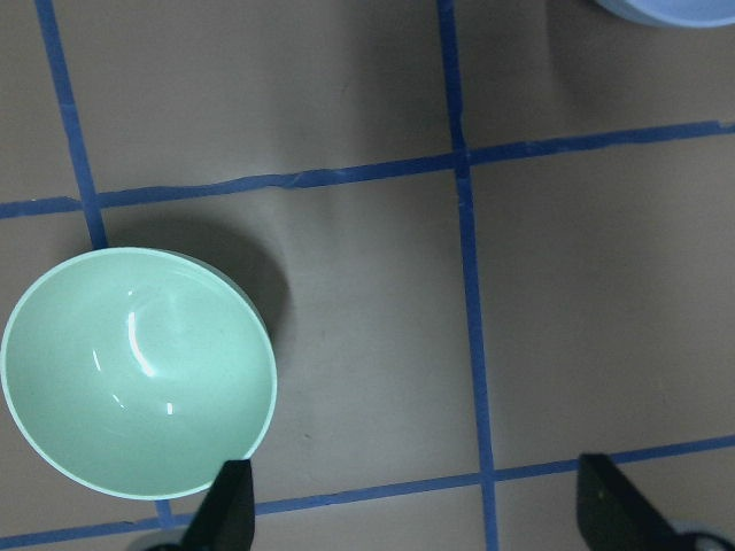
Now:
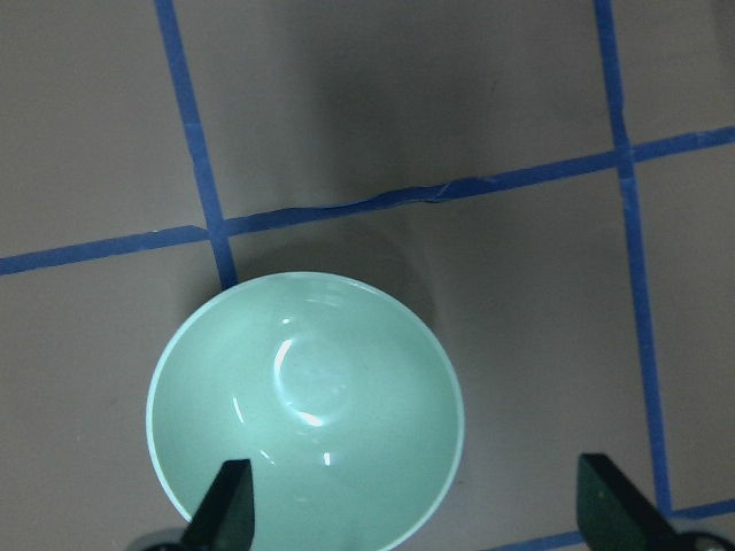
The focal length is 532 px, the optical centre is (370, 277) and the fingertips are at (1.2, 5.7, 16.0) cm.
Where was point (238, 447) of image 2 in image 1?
[94, 391]
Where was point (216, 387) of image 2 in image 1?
[77, 339]
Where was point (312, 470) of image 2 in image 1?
[156, 416]
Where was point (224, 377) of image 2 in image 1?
[84, 331]
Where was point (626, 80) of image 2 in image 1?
[465, 91]
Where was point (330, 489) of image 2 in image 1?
[170, 433]
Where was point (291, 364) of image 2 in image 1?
[144, 326]
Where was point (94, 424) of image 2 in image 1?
out of view
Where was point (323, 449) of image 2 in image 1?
[166, 400]
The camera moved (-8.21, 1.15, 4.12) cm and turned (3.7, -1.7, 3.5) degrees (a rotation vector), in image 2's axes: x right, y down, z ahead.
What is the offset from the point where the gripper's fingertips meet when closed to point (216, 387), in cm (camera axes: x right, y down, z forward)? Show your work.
In image 1: (77, 339)
Lens distortion: small
With the camera's turn undone = (77, 339) rotated by (-3.7, 1.7, -3.5) degrees = (100, 390)
Parallax in x = 100 - 216 = -116 px
Pixels from centre = 100 - 370 = -270 px
Depth = (focal length · move right - pixels from centre · move ahead) / parallax = (532 · (-8.21) - (-270) · 4.12) / (-116) = (-4367.72 - (-1112.4)) / (-116) = -3255.32 / (-116) = 28.1 cm
Right of the camera = (x - centre x) · depth / focal length = (216 - 370) · 28.1 / 532 = -8.1 cm
Down from the camera = (y - centre y) · depth / focal length = (387 - 277) · 28.1 / 532 = 5.8 cm
From the fingertips = (right, down, depth) - fingertips = (-8.1, 5.8, 28.1) - (1.2, 5.7, 16.0) = (-9.3, 0.1, 12.1) cm
Between the fingers? no
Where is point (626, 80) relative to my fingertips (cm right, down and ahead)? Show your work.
In image 1: (465, 91)
Lens distortion: small
With the camera's turn undone = (465, 91) rotated by (-3.7, 1.7, -3.5) degrees = (469, 122)
Parallax in x = 469 - 626 = -157 px
Pixels from centre = 469 - 370 = 99 px
Depth = (focal length · move right - pixels from centre · move ahead) / parallax = (532 · (-8.21) - 99 · 4.12) / (-157) = (-4367.72 - 407.88) / (-157) = -4775.6 / (-157) = 30.4 cm
Right of the camera = (x - centre x) · depth / focal length = (626 - 370) · 30.4 / 532 = 14.6 cm
Down from the camera = (y - centre y) · depth / focal length = (80 - 277) · 30.4 / 532 = -11.3 cm
From the fingertips = (right, down, depth) - fingertips = (14.6, -11.3, 30.4) - (1.2, 5.7, 16.0) = (13.4, -17.0, 14.4) cm
Between the fingers? no
